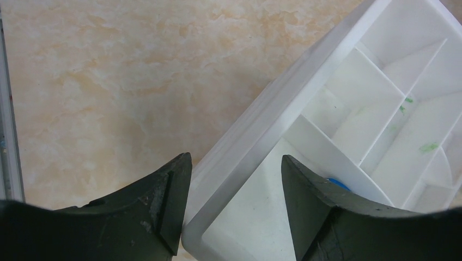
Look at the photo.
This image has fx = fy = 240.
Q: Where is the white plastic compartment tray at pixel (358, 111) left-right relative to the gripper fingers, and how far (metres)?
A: 0.11 metres to the right, more or less.
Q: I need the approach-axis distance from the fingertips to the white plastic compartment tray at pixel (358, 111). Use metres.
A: About 0.06 metres.
